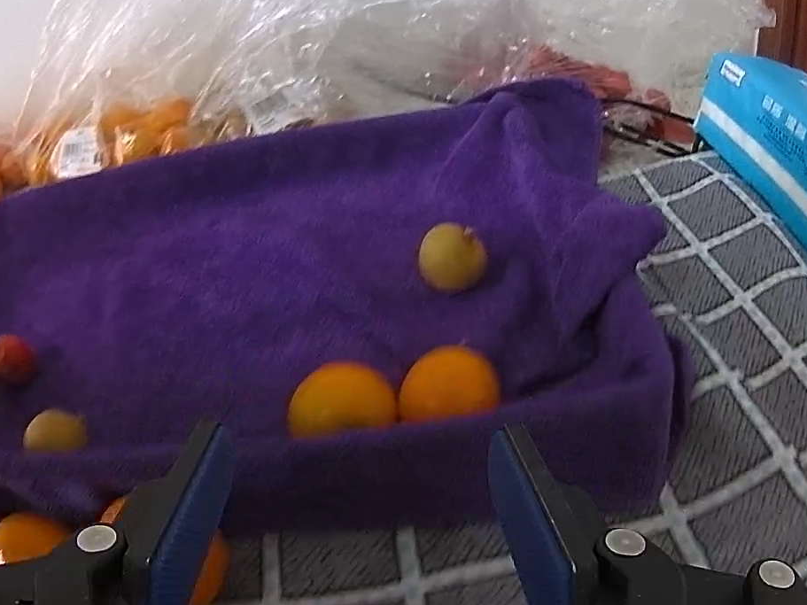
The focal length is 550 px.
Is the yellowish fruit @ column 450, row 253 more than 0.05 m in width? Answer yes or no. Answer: no
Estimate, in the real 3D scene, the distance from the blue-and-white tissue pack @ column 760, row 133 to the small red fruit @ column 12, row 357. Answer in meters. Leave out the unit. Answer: 0.384
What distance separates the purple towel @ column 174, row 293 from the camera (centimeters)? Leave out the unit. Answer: 25.1
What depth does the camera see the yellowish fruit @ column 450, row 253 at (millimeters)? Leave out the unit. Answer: 216
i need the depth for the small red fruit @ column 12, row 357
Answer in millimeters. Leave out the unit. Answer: 208
